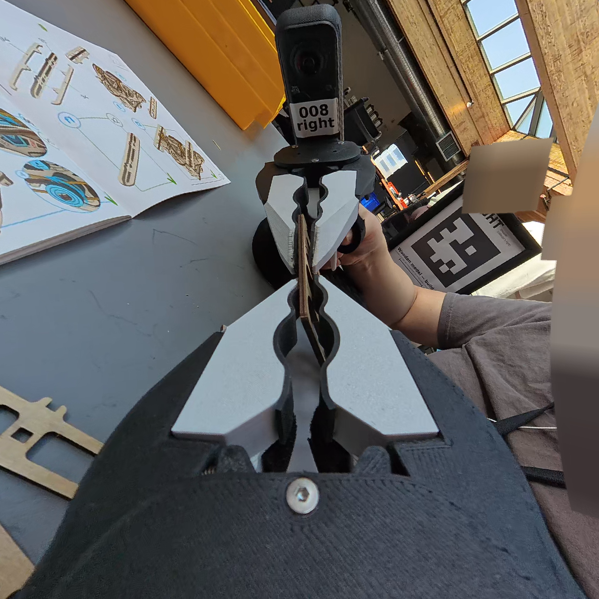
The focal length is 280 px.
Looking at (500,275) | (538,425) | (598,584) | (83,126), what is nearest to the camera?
(83,126)

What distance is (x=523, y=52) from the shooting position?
460.5 cm

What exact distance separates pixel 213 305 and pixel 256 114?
34.3 centimetres

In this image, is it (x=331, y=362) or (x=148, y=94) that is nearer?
(x=331, y=362)

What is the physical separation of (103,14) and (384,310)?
45.5 cm

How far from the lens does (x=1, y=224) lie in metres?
0.115

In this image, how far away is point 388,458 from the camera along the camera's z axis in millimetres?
58

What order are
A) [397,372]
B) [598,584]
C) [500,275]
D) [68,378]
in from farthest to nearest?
[500,275] → [598,584] → [68,378] → [397,372]

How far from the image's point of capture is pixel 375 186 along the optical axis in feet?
14.786

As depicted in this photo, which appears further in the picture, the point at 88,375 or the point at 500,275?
the point at 500,275

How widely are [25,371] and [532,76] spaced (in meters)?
7.431

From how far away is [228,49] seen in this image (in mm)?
356

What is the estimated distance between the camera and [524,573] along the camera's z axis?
1.54 inches

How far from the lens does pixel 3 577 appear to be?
0.074 m

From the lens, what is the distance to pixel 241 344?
91 millimetres

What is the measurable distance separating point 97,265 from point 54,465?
89 millimetres

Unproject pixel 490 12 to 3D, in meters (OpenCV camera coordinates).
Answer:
(3.300, -4.917, 4.674)

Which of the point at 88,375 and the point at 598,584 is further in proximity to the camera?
the point at 598,584

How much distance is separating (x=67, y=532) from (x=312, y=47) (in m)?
0.261

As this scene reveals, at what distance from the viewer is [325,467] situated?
0.178 m

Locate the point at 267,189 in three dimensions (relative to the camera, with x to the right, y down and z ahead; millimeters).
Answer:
(-22, -80, 204)

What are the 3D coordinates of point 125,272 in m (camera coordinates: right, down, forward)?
(-0.092, -0.014, 0.152)

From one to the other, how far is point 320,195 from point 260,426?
0.175 metres
